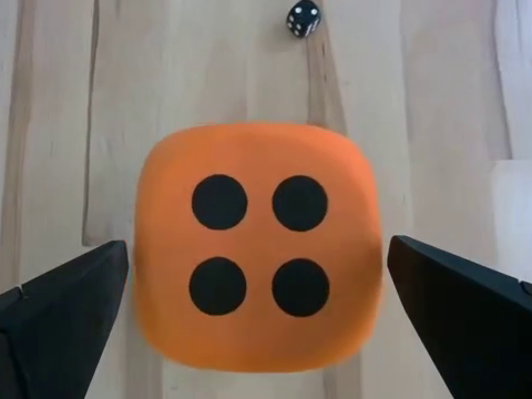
Input: Scanning this photo from top to bottom, which of the small black die seen at (x=304, y=28) or the orange-red die seen at (x=259, y=234) do you reach last?
Output: The orange-red die
Input: Sweeping your gaze up the frame from its lower edge, which would you notice first, the small black die seen at (x=304, y=28) or the orange-red die seen at (x=259, y=234)?
Output: The orange-red die
Input: Which of the orange-red die seen at (x=259, y=234) or the small black die seen at (x=304, y=28) could the wrist camera touch with a longer straight move?
Output: The small black die
